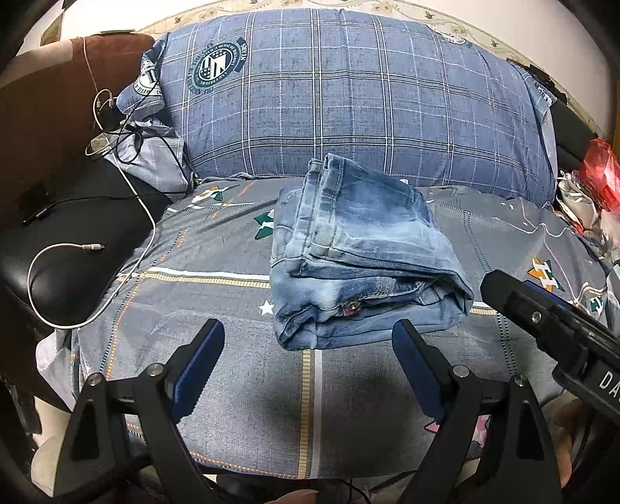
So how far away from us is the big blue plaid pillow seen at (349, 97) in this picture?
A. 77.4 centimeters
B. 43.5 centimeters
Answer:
B
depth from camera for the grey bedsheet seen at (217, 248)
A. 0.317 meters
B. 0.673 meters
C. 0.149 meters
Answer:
A
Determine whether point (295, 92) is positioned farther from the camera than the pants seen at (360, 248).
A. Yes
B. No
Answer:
A
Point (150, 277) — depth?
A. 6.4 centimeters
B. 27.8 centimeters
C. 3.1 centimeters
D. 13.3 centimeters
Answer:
B
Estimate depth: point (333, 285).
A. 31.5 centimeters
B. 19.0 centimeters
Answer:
B
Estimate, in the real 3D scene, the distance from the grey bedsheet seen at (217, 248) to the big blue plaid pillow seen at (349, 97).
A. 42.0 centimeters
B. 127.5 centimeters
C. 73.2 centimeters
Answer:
A
